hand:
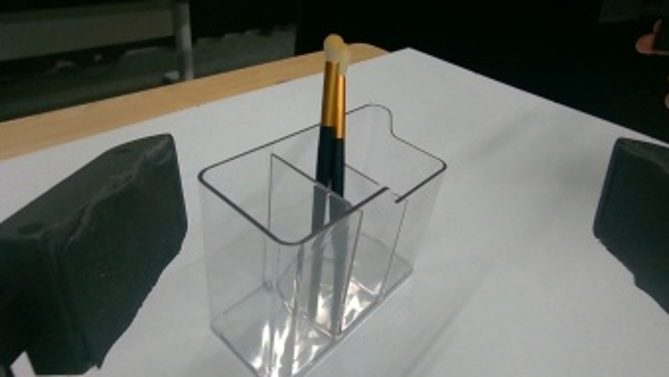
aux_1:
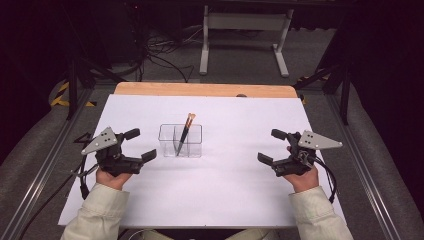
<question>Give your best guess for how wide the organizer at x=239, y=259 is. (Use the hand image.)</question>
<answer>145 mm</answer>
